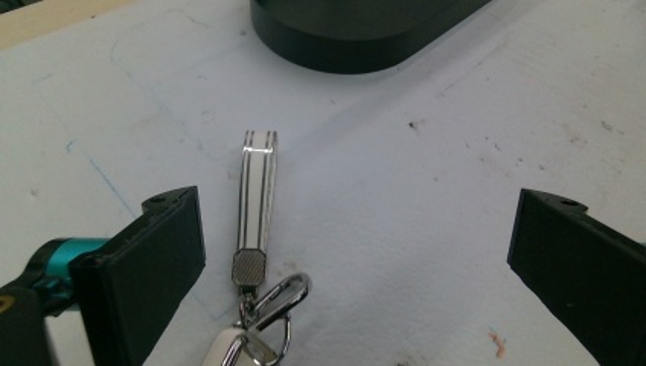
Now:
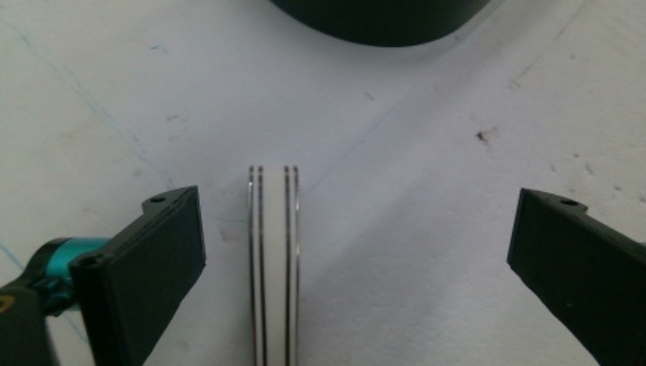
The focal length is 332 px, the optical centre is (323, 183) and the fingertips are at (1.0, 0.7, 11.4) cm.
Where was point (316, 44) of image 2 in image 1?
[297, 73]
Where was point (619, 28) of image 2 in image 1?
[525, 61]
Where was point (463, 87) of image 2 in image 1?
[401, 96]
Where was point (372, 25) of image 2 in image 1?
[333, 59]
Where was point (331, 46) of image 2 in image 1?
[307, 74]
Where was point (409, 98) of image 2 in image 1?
[360, 103]
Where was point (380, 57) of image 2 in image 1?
[341, 81]
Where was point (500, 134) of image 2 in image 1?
[426, 124]
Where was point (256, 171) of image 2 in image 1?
[249, 135]
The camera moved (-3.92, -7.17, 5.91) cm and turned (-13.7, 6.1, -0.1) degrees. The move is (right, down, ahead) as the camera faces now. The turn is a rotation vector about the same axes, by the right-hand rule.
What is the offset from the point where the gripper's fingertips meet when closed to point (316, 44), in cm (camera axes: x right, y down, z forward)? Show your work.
Match in image 1: (297, 73)
Lens distortion: small
Corrected for the turn = (297, 73) rotated by (13.7, -6.1, 0.1) degrees = (256, -27)
Parallax in y = -27 − 44 = -71 px
Pixels from centre = -27 − 183 = -210 px
Depth = (focal length × move down − pixels from centre × move ahead) ÷ parallax = (332 × (-7.17) − (-210) × 5.91) ÷ (-71) = (-2380.44 − (-1241.1)) ÷ (-71) = -1139.34 ÷ (-71) = 16.0 cm
Right of the camera = (x − centre x) × depth ÷ focal length = (316 − 323) × 16.0 ÷ 332 = -0.3 cm
Down from the camera = (y − centre y) × depth ÷ focal length = (44 − 183) × 16.0 ÷ 332 = -6.7 cm
Offset = (right, down, depth) − fingertips = (-0.3, -6.7, 16.0) − (1.0, 0.7, 11.4) = (-1.3, -7.4, 4.6) cm
Between the fingers? no
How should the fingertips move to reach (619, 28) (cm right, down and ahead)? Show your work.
Match in image 1: (525, 61)
Lens distortion: small
Corrected for the turn = (525, 61) rotated by (13.7, -6.1, 0.1) degrees = (501, -28)
Parallax in x = 501 − 619 = -118 px
Pixels from centre = 501 − 323 = 178 px
Depth = (focal length × move right − pixels from centre × move ahead) ÷ parallax = (332 × (-3.92) − 178 × 5.91) ÷ (-118) = (-1301.44 − 1051.98) ÷ (-118) = -2353.42 ÷ (-118) = 19.9 cm
Right of the camera ≈ 17.9 cm
Down from the camera ≈ -9.4 cm
Offset = (right, down, depth) − fingertips = (17.9, -9.4, 19.9) − (1.0, 0.7, 11.4) = (16.9, -10.1, 8.5) cm
Between the fingers? no
